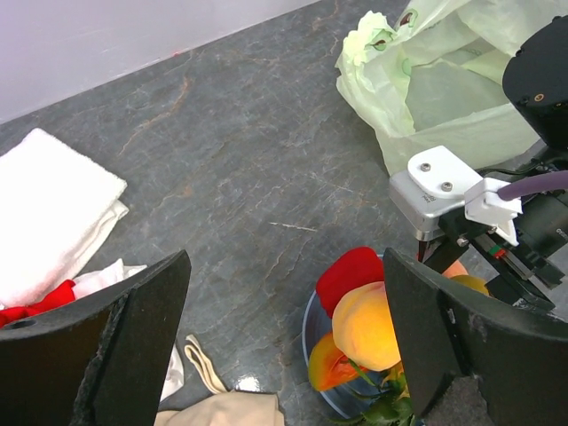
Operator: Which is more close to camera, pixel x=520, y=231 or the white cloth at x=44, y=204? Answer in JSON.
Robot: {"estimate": "pixel x=520, y=231"}
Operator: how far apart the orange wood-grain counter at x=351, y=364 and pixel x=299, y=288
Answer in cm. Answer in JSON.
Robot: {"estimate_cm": null}
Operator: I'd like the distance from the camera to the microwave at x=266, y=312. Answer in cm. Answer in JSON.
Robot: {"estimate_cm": null}
